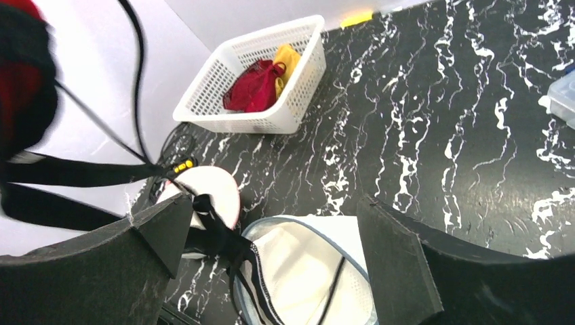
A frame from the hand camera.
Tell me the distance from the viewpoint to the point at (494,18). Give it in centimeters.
48.4 centimeters
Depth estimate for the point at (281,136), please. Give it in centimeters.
61.6 centimeters
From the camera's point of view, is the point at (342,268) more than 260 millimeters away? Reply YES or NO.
YES
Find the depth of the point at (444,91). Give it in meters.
0.460 meters
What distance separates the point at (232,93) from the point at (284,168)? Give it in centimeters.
29.7 centimeters
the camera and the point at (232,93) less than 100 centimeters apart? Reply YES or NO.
YES
